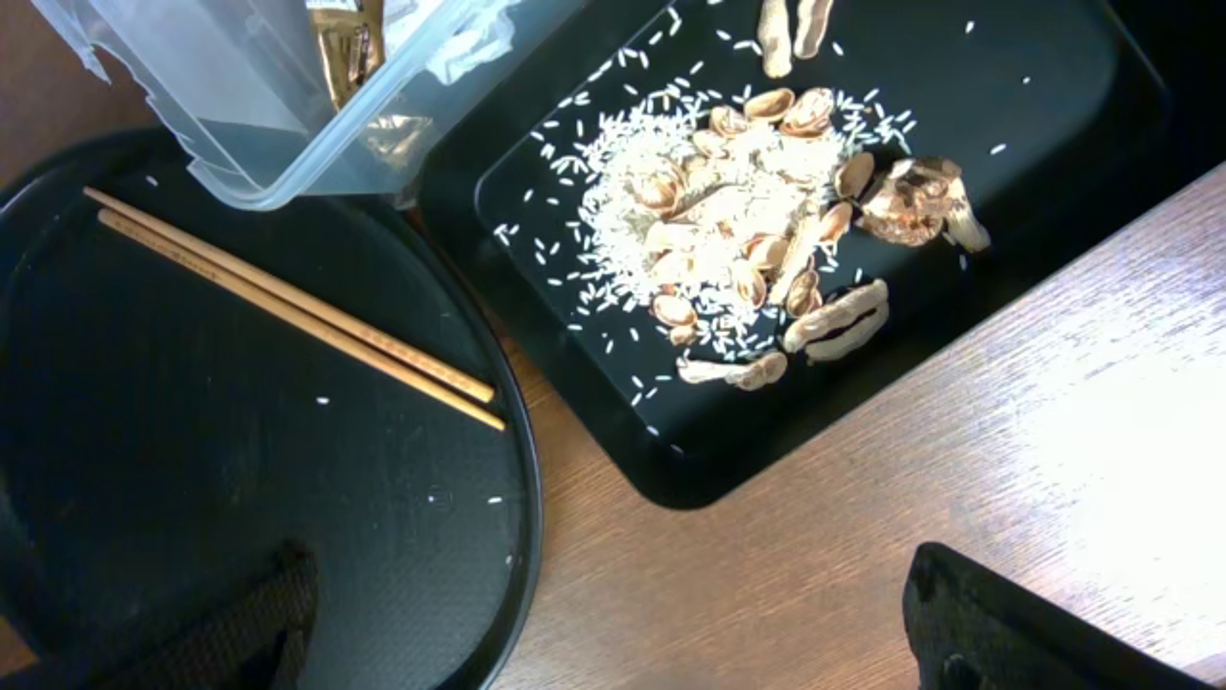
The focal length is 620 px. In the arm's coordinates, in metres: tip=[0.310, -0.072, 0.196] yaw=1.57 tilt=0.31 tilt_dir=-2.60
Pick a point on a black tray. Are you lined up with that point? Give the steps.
Black tray: pixel (1108, 133)
Where the gripper would land: (680, 350)
Offset right in the image ≈ 0.167 m
Offset up in the image ≈ 0.094 m
Image right, in the arm's axes = (cos(yaw), sin(yaw)) = (cos(1.57), sin(1.57)) = (0.001, 1.000)
Image up, in the arm's axes = (-sin(yaw), cos(yaw)) = (-1.000, 0.001)
Move = offset right · image right + offset up · image up = 0.167 · (0.001, 1.000) + 0.094 · (-1.000, 0.001) = (-0.094, 0.167) m
Target = tip + move = (0.310, -0.072) + (-0.094, 0.167) = (0.216, 0.095) m
Distance to move = √((-0.094)² + 0.167²) = 0.192 m
Lined up (within 0.02 m)? 0.192 ≥ 0.02, so no
